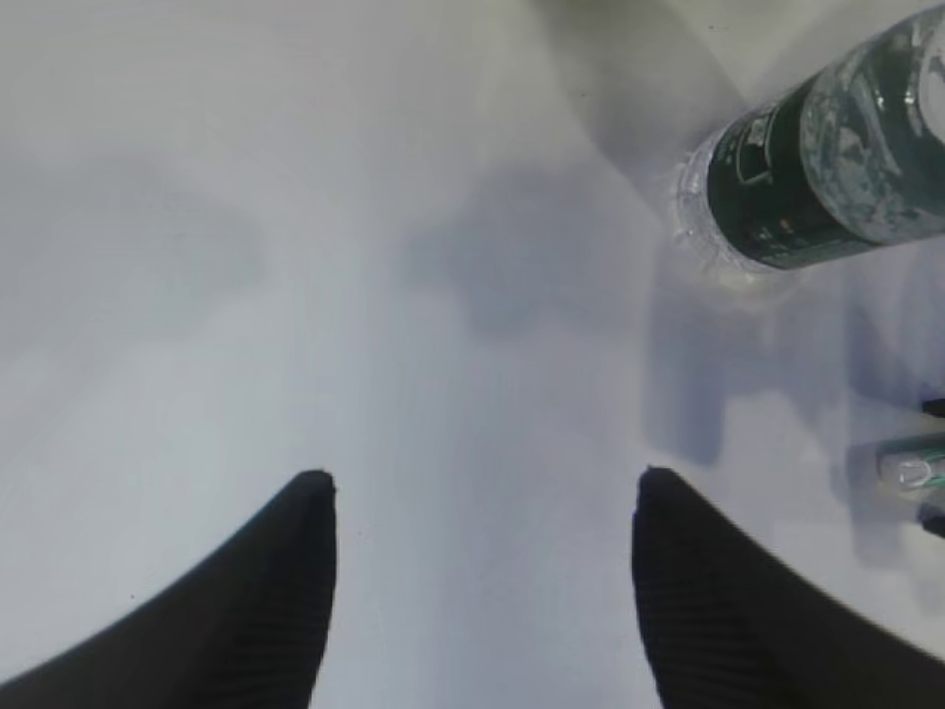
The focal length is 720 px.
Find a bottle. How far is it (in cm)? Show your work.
Pixel: (829, 173)
Edge pixels: (801, 85), (845, 256)
Apparent span = sqrt((845 - 801)^2 + (256 - 85)^2) = 177 px
True span ≈ 5.1 cm
Distance from the camera = focal length * true span / apparent span = 720 * 5.1 / 177 = 20.7 cm
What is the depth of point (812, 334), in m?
0.285
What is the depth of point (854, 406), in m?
0.287
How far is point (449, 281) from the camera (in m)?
0.258
